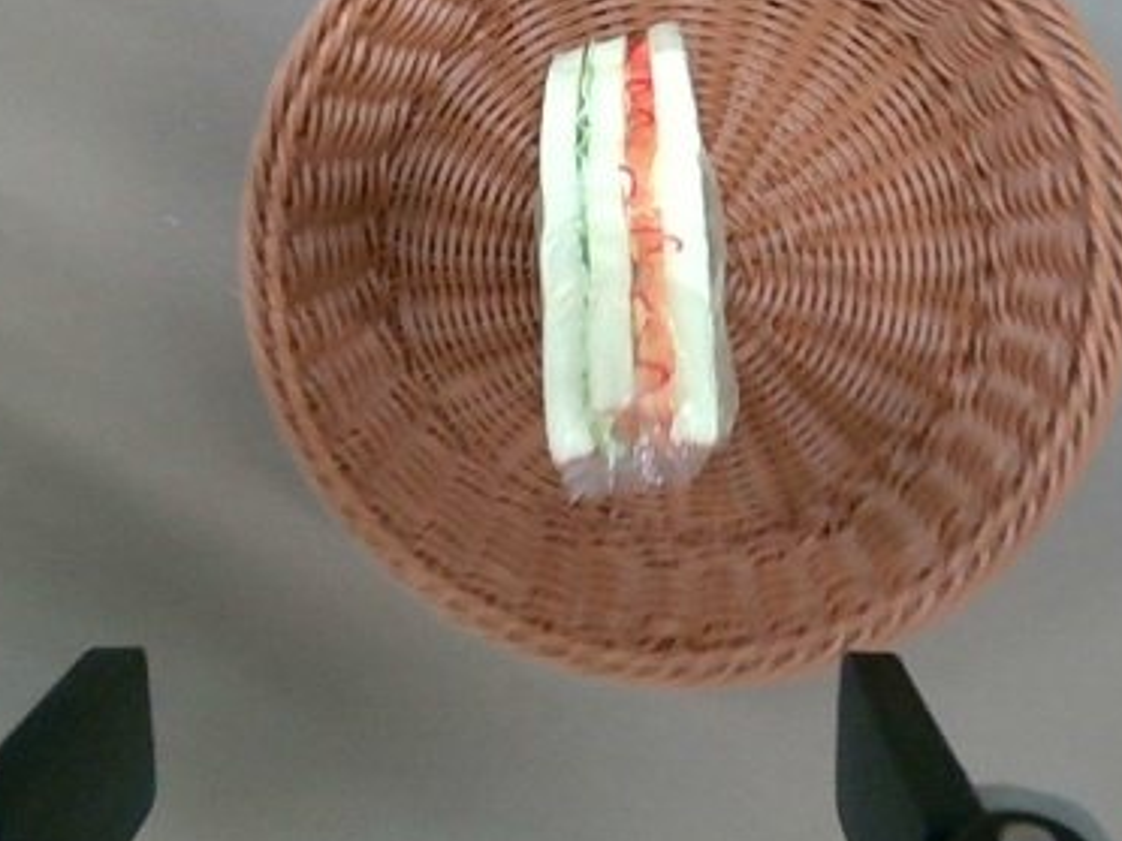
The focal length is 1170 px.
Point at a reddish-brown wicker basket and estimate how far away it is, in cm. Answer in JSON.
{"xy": [915, 125], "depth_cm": 40.3}
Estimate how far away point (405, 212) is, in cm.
42.9
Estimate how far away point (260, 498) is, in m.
0.47
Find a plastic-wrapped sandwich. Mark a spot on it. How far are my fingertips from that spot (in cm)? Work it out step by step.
Where the fingertips would meet: pixel (503, 667), depth ≈ 16.3 cm
Plastic-wrapped sandwich: pixel (637, 384), depth ≈ 32.0 cm
Forward = object depth - fingertip depth = 32.0 - 16.3 = 15.7 cm
Right of the fingertips ≈ 2.5 cm
Down from the fingertips ≈ -2.7 cm
Straight-line distance = √(forward² + right² + down²) = √(15.7² + 2.5² + (-2.7)²) = 16.1 cm
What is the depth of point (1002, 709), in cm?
46.5
